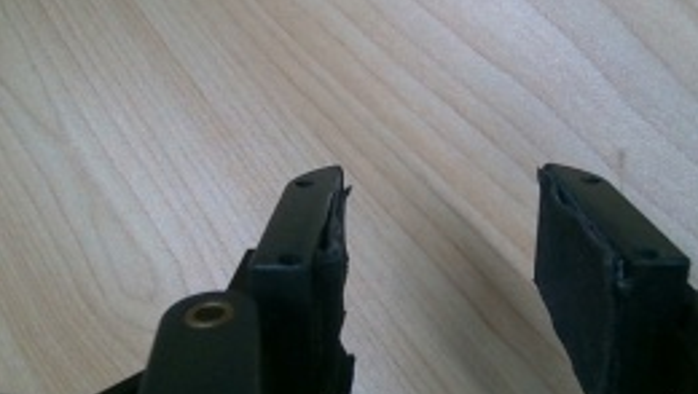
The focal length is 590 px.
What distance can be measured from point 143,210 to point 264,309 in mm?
91

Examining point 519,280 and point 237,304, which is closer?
point 237,304

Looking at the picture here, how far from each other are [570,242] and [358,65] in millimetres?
82

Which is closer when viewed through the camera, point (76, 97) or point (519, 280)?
point (519, 280)

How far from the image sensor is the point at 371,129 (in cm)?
14.4

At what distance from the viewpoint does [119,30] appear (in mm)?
166

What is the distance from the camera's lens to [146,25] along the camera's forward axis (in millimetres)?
164

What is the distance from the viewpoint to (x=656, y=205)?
0.125 m

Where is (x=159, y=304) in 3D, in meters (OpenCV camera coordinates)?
(-0.045, 0.026, 0.146)

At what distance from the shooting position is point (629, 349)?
0.227 feet

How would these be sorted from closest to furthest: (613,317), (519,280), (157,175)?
(613,317) → (519,280) → (157,175)

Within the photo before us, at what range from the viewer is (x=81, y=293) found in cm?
15.1

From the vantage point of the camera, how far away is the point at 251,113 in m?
0.151

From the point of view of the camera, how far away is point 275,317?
72 millimetres

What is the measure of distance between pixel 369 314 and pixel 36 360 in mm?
84

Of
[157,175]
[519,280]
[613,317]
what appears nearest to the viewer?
[613,317]

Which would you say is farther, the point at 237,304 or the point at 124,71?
the point at 124,71

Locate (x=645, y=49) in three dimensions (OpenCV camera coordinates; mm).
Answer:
(71, -35, 133)

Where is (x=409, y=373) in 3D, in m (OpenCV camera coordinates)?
(0.014, 0.039, 0.130)

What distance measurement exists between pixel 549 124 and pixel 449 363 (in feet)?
0.195

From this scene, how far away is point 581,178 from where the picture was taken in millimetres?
89

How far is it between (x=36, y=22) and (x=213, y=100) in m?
0.063
